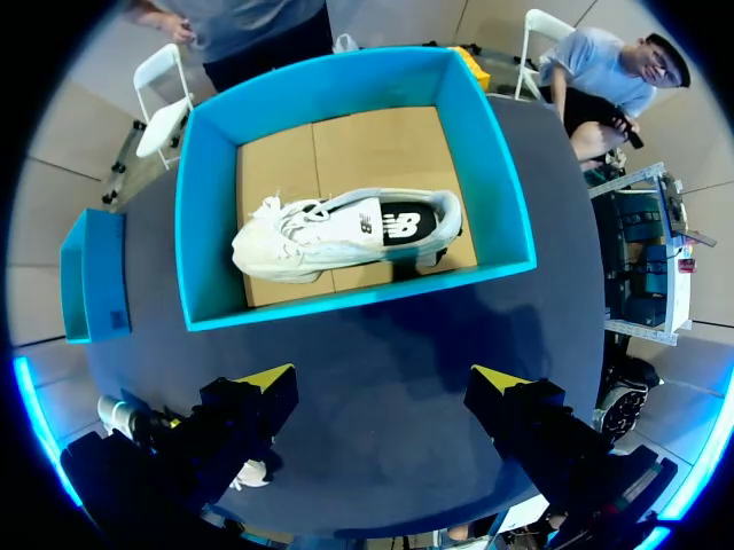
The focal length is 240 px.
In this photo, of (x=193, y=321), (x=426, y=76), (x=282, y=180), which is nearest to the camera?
(x=193, y=321)

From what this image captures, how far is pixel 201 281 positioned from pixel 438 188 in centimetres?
34.7

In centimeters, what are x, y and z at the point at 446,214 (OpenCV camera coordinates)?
(6.1, -6.5, 22.1)

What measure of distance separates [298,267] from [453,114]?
0.302 m

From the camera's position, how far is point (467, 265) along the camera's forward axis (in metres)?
0.337

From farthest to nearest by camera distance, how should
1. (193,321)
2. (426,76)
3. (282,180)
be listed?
(282,180)
(426,76)
(193,321)

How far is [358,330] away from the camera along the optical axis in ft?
1.117

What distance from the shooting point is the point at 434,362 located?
1.129 feet

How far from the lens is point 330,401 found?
34.2 cm

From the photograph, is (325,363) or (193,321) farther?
(325,363)

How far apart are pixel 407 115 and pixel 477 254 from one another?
256 mm

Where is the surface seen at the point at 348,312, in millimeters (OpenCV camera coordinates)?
(-50, 43, 340)

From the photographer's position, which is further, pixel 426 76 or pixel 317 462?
pixel 317 462

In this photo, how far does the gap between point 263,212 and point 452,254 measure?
0.259 m

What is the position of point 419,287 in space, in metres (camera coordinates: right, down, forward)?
(0.030, 0.004, 0.201)

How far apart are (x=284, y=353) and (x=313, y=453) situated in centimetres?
20.2

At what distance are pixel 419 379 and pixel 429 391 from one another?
0.028 m

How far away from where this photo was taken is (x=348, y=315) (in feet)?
1.115

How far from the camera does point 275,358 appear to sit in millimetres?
339

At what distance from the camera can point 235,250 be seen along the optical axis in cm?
27.2

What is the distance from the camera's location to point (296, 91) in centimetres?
24.0

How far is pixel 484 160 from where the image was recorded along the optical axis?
245mm

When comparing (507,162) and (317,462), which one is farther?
(317,462)
